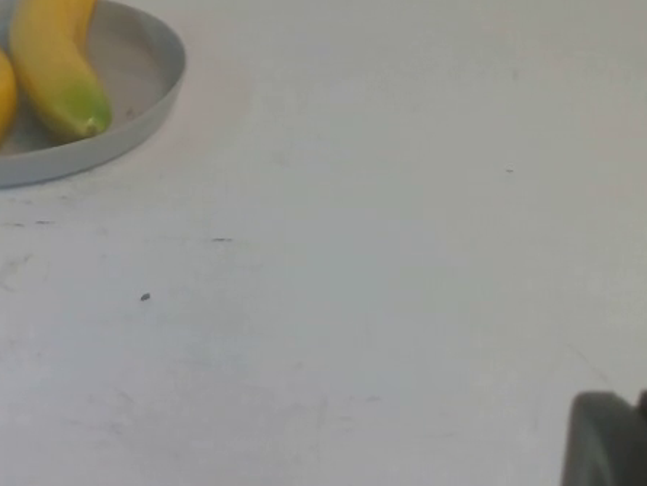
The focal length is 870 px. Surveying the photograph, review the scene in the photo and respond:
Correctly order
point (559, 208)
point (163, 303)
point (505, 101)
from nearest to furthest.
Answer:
point (163, 303) < point (559, 208) < point (505, 101)

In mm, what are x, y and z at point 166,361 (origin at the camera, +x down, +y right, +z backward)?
(44, -58, -318)

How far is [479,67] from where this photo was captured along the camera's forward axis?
1.719 ft

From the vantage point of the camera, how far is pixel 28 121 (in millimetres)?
445

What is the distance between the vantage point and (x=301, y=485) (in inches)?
10.98

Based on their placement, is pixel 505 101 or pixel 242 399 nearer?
pixel 242 399

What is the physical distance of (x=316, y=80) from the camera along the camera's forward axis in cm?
49.9

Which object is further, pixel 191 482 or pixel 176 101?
pixel 176 101

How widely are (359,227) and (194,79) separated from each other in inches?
6.26

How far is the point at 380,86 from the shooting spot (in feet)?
1.638

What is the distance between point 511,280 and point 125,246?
0.163 meters

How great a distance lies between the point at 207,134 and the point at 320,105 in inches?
2.71

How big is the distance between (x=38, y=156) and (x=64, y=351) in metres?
0.120

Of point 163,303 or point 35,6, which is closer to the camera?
point 163,303

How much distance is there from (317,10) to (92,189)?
236 millimetres

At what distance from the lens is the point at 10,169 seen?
400 mm

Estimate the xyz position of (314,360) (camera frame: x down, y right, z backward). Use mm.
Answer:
(44, -3, -324)

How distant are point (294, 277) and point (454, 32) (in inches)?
10.42

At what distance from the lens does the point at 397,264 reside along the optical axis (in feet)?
1.224

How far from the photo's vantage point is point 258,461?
0.936ft

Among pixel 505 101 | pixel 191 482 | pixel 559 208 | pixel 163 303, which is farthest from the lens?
pixel 505 101

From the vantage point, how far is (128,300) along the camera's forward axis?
1.125 ft

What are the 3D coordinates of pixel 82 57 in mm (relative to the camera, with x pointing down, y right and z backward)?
(-93, -121, -444)
